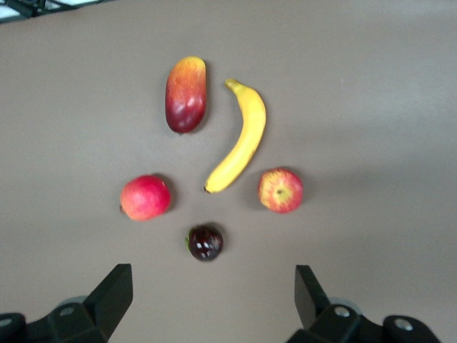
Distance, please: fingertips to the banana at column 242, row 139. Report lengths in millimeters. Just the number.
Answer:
301
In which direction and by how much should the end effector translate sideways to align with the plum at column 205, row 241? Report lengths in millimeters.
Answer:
31 left
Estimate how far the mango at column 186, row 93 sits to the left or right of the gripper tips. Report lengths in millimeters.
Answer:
57 left
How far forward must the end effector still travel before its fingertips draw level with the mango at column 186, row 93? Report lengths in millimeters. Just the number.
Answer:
271
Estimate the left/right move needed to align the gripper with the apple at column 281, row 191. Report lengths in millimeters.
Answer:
85 right
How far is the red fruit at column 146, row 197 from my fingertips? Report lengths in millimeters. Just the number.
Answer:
302
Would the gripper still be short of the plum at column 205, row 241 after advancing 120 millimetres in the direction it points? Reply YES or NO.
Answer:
YES
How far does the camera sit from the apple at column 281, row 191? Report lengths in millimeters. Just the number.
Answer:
414
